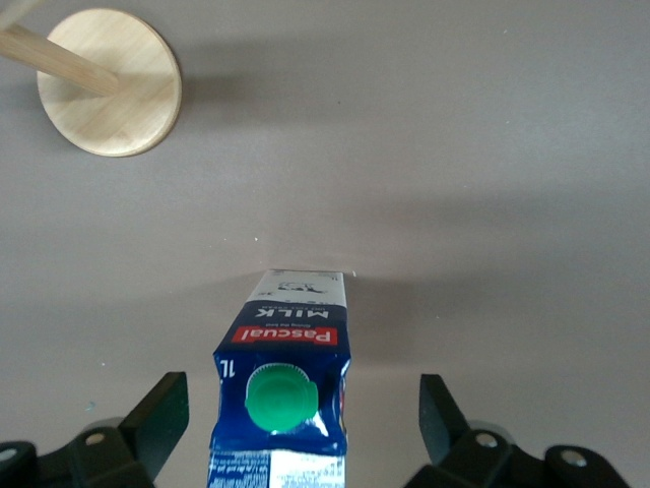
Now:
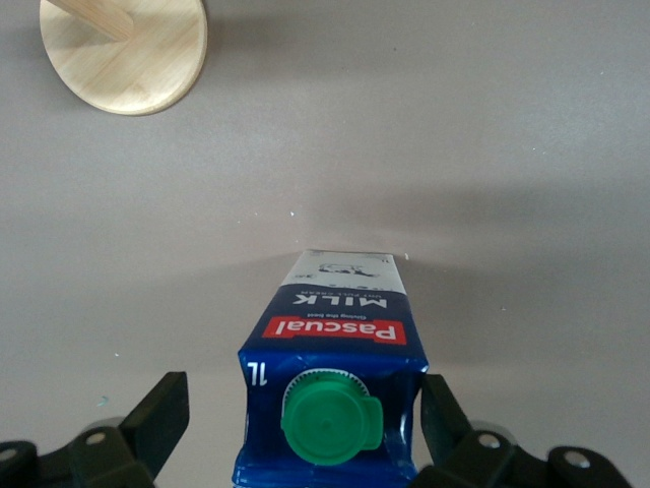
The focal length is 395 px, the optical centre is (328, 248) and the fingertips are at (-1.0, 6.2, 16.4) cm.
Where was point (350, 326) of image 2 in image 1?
[297, 333]
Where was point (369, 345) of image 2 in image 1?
[310, 345]
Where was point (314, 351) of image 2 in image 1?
[269, 351]
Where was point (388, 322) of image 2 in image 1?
[326, 329]
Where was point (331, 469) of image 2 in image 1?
[282, 436]
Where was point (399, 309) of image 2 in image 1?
[337, 318]
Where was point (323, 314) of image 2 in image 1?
[278, 324]
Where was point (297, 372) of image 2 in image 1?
[256, 366]
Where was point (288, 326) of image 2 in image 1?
[251, 334]
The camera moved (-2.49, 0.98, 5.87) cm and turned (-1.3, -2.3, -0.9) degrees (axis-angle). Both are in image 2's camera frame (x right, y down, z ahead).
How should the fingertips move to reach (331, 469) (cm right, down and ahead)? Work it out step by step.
Match in image 1: (282, 436)
Lens distortion: small
With the camera's turn undone = (282, 436) rotated by (1.3, 2.3, 0.9) degrees = (296, 424)
Disparity in y = 424 - 469 = -45 px
Pixels from centre = 424 - 248 = 176 px
Depth = (focal length · move down - pixels from centre · move ahead) / disparity = (395 · 0.98 - 176 · 5.87) / (-45) = (387.1 - 1033.12) / (-45) = -646.02 / (-45) = 14.4 cm
Right of the camera = (x - centre x) · depth / focal length = (331 - 328) · 14.4 / 395 = 0.1 cm
Down from the camera = (y - centre y) · depth / focal length = (469 - 248) · 14.4 / 395 = 8.1 cm
From the fingertips = (right, down, depth) - fingertips = (0.1, 8.1, 14.4) - (-1.0, 6.2, 16.4) = (1.1, 1.9, -2.0) cm
Between the fingers? maybe
